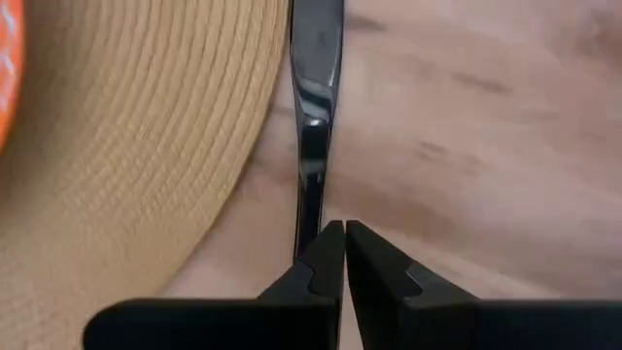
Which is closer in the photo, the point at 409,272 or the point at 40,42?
the point at 409,272

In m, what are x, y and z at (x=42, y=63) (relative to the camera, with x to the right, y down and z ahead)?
(-0.111, -0.047, 0.128)

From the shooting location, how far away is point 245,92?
128 millimetres

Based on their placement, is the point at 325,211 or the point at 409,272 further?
the point at 325,211

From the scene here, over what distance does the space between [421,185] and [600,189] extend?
0.077 metres

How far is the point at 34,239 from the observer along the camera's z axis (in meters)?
0.134

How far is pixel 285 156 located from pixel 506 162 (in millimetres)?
94

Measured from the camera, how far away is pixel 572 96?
0.427 feet

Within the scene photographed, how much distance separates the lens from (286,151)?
0.134 meters

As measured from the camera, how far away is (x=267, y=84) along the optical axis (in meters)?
0.129

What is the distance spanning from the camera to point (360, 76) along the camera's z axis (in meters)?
0.130

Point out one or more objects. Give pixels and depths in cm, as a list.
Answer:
- dark knife (316, 97): 13.0 cm

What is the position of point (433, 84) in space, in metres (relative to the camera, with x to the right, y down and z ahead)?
(0.051, -0.039, 0.130)

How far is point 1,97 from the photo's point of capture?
11.2 cm

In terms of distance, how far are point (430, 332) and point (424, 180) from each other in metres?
0.095

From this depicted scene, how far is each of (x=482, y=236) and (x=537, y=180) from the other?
3.3cm

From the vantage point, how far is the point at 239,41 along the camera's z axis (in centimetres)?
12.9
